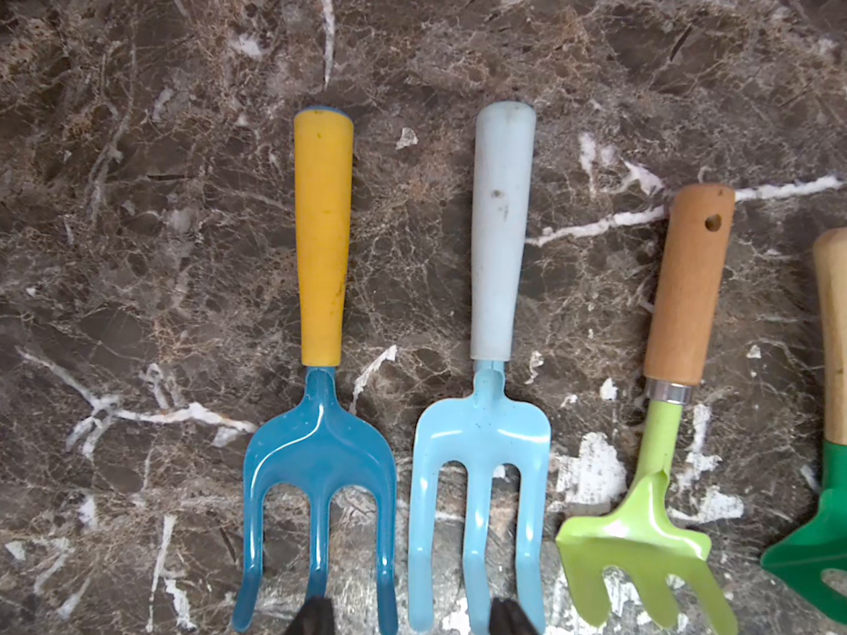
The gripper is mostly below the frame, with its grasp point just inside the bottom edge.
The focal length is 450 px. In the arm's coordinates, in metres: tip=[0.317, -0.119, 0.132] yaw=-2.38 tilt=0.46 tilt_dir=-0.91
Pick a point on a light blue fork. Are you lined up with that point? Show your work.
Light blue fork: pixel (485, 432)
Where the gripper would land: (397, 483)
Error right in the image ~ 0.040 m
Error up in the image ~ 0.023 m
Image right, in the arm's axes = (cos(yaw), sin(yaw)) = (cos(-2.38), sin(-2.38)) = (-0.724, -0.690)
Image up, in the arm's axes = (-sin(yaw), cos(yaw)) = (0.690, -0.724)
Move = error right * image right + error up * image up = 0.040 * (-0.724, -0.690) + 0.023 * (0.690, -0.724) = (-0.013, -0.044) m
New position = tip + move = (0.317, -0.119) + (-0.013, -0.044) = (0.304, -0.163) m
Length of the move = sqrt((-0.013)**2 + (-0.044)**2) = 0.046 m
Lined up (within 0.02 m)? 0.046 >= 0.02, so no
